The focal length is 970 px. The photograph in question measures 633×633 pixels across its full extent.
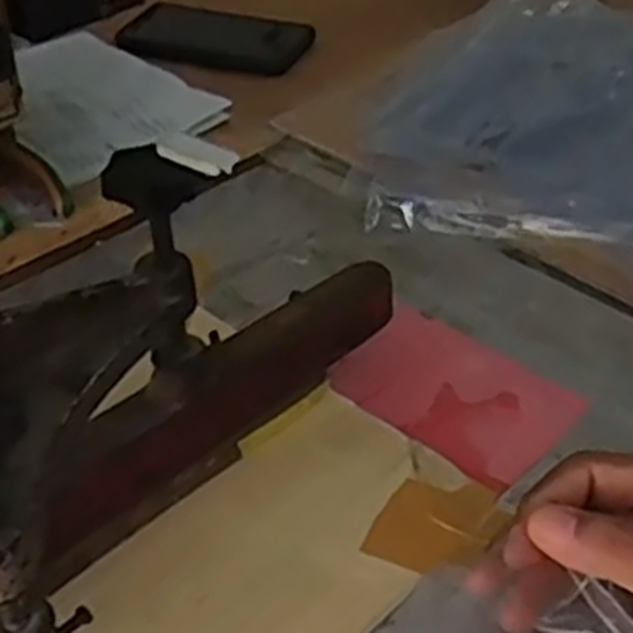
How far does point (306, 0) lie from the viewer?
883mm

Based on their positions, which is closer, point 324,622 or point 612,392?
point 324,622

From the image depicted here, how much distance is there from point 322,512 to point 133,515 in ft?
0.28

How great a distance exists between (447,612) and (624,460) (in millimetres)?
96

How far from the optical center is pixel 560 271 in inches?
22.94

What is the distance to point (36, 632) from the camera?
0.30m

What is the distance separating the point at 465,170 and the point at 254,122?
179 millimetres

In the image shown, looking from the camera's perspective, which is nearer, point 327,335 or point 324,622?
point 324,622

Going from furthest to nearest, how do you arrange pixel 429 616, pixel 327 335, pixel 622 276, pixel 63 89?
pixel 63 89 → pixel 622 276 → pixel 327 335 → pixel 429 616

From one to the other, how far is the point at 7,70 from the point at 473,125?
30.7 cm

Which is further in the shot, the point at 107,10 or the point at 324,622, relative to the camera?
the point at 107,10

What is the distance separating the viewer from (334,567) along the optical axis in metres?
0.42

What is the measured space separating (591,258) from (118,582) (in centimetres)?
32.7

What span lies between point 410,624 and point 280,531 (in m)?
0.07

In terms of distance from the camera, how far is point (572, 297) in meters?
0.57

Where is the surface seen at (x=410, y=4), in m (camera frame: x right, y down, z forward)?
(0.082, -0.273, 0.860)

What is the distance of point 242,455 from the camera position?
1.530ft

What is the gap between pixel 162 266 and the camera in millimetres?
371

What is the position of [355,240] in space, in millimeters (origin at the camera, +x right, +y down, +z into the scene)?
(24, -47, 610)

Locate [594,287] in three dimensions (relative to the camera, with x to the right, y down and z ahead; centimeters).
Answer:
(16.4, -1.7, 57.1)

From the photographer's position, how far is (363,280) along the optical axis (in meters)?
0.48

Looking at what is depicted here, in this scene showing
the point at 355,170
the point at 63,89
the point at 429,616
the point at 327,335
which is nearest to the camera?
the point at 429,616

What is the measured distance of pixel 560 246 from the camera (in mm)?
577
